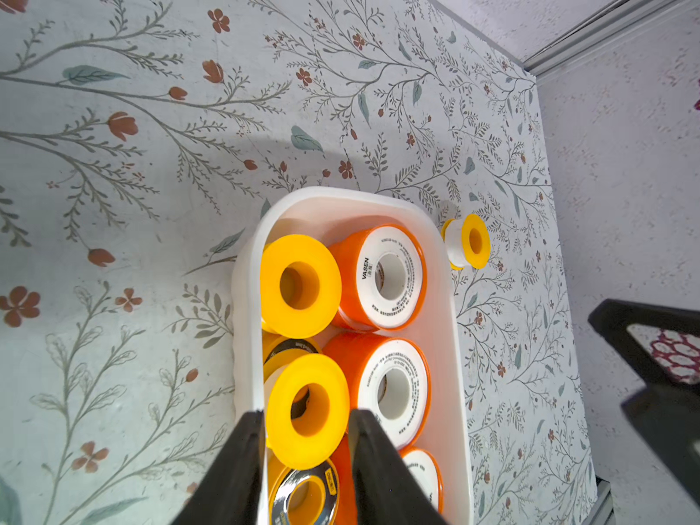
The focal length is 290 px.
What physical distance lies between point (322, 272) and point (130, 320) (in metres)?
0.114

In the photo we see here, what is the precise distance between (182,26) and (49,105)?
9.8 cm

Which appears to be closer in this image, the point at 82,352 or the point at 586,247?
the point at 82,352

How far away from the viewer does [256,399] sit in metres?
0.133

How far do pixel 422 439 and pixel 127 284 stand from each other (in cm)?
22.8

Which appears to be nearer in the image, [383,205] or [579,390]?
[383,205]

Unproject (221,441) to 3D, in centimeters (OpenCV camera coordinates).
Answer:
(-8.2, 10.7, 17.9)

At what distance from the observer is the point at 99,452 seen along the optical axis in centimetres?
14.1

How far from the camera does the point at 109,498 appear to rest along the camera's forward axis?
0.141 m

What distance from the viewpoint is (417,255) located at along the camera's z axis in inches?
9.26

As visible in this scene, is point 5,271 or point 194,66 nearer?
point 5,271

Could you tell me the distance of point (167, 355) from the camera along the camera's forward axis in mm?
164

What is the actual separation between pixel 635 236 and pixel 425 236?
1.784 feet

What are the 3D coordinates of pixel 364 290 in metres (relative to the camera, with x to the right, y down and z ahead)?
(0.008, 0.017, 0.199)

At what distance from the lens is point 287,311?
0.168m

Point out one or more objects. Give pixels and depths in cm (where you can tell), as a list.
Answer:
- storage box (244,318)
- sealing tape (388,276): 23.0 cm
- black-faced spool (290,348): 18.3 cm

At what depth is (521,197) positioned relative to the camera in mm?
509

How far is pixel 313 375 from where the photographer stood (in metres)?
0.175
